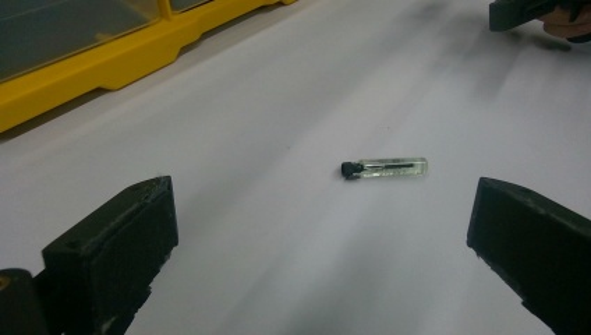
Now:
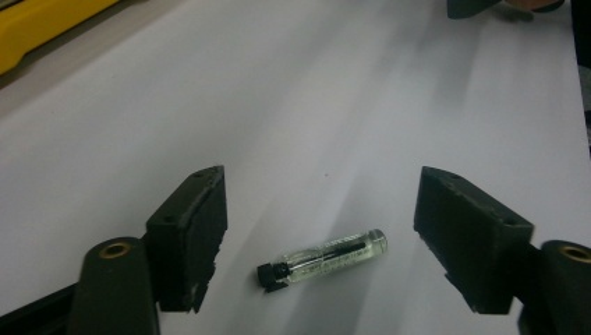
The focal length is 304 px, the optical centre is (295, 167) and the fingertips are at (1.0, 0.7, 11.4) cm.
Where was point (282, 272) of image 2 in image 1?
[358, 168]
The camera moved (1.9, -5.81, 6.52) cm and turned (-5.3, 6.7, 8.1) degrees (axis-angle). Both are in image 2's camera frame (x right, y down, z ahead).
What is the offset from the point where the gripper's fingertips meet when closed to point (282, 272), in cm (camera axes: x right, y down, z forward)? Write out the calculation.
Same point in image 1: (358, 168)
Lens distortion: small
Corrected for the turn = (358, 168) rotated by (5.3, -6.7, -8.1) degrees = (320, 134)
Shift in y = 134 - 272 = -138 px
Pixels from centre = 134 - 167 = -33 px
Depth = (focal length * move down - pixels from centre * move ahead) / shift = (304 * (-5.81) - (-33) * 6.52) / (-138) = (-1766.24 - (-215.16)) / (-138) = -1551.08 / (-138) = 11.2 cm
Right of the camera = (x - centre x) * depth / focal length = (282 - 295) * 11.2 / 304 = -0.5 cm
Down from the camera = (y - centre y) * depth / focal length = (272 - 167) * 11.2 / 304 = 3.9 cm
Offset = (right, down, depth) - fingertips = (-0.5, 3.9, 11.2) - (1.0, 0.7, 11.4) = (-1.5, 3.2, -0.2) cm
If I closed now, would that point be between the fingertips? no
